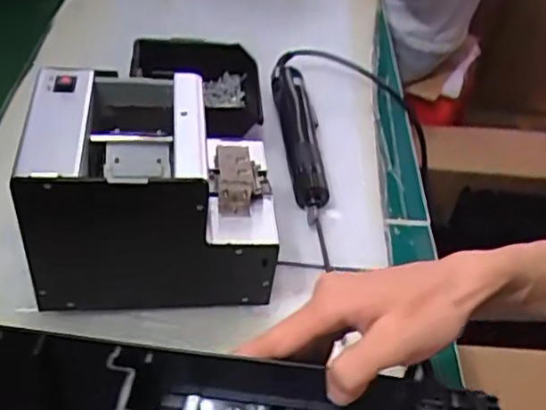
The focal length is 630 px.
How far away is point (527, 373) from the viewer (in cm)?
87.4

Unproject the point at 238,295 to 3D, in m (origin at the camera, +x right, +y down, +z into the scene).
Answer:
(-0.028, 0.073, 0.504)

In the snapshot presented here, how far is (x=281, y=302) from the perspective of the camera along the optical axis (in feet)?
1.689

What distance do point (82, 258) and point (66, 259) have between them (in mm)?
11

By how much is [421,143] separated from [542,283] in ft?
1.257

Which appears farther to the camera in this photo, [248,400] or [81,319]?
[81,319]

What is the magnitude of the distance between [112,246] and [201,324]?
0.105 metres

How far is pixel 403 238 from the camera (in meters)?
0.590

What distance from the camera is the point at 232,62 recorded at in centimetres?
69.1

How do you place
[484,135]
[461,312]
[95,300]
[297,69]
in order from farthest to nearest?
[484,135] → [297,69] → [95,300] → [461,312]

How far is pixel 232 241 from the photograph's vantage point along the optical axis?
0.462 meters

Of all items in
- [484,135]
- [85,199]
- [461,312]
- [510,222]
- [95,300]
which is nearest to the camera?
[461,312]

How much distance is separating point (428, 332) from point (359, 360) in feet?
0.132

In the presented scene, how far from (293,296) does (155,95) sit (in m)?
0.195

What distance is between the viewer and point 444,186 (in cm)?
112.8

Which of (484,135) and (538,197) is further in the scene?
(484,135)

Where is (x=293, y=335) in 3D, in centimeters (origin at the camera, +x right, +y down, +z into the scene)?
(1.1, 6.9, 33.2)

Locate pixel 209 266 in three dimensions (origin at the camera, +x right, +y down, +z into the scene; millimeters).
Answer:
(-48, 47, 475)

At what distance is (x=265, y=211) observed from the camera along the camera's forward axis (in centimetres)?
48.8

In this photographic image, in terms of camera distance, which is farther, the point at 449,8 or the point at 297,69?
the point at 449,8

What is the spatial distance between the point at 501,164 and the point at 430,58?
0.930 feet

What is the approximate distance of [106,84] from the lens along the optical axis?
476mm

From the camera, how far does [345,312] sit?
32.6 centimetres
